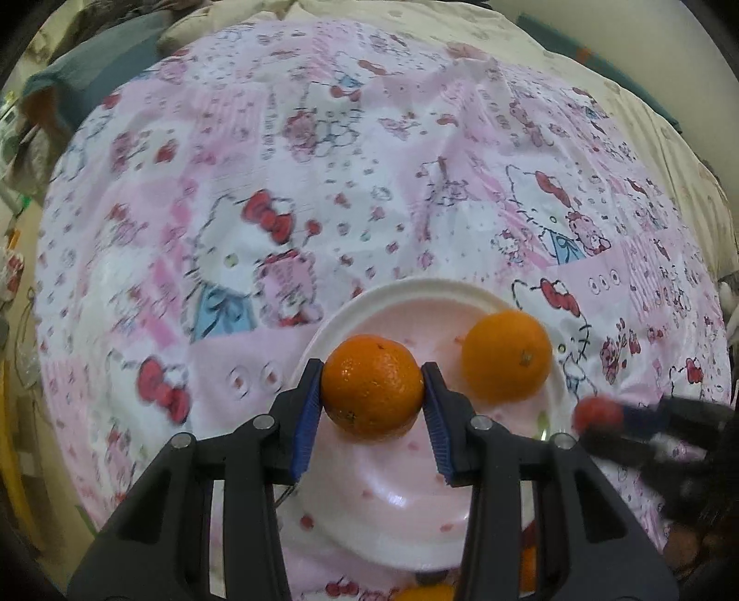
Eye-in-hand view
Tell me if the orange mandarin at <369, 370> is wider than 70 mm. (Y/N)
N
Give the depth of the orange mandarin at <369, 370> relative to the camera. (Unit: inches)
3.9 in
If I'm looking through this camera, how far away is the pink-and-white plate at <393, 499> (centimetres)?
14.9 cm
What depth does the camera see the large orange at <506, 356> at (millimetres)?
154 mm
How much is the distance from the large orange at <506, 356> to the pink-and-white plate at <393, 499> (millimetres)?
116 mm
